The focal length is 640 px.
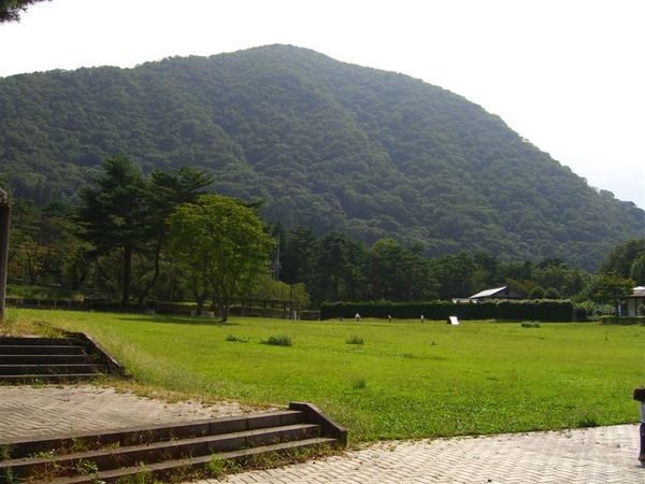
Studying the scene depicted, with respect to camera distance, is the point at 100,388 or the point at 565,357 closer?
the point at 100,388

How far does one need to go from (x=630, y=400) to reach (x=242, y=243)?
40013mm

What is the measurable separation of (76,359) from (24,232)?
61874 mm

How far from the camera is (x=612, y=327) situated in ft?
186

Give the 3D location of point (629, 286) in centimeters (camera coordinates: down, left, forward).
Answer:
(494, -3401, 7088)

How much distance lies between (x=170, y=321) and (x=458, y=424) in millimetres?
35601

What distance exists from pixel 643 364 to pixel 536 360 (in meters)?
3.93

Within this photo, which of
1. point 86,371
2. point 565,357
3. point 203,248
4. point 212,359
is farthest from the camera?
point 203,248

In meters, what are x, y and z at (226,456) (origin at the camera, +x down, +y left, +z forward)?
(2.73, 1.22, 8.14)

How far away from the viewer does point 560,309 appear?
71000mm

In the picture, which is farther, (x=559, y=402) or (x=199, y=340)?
(x=199, y=340)

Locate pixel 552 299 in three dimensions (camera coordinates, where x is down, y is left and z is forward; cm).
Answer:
(687, -2743, 7644)

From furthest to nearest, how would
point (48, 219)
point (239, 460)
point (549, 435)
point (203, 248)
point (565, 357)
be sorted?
point (48, 219) → point (203, 248) → point (565, 357) → point (549, 435) → point (239, 460)

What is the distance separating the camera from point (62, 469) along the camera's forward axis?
6.95 meters

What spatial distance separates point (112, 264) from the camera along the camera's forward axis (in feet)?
231

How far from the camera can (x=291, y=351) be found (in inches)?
1011

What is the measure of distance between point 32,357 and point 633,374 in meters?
17.9

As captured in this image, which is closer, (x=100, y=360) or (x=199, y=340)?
(x=100, y=360)

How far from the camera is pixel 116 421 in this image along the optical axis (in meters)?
9.01

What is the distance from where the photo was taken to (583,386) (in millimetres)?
17484

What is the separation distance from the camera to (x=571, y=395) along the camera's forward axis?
15797 mm

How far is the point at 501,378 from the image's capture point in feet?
61.8

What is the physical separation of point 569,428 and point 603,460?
2.78 metres
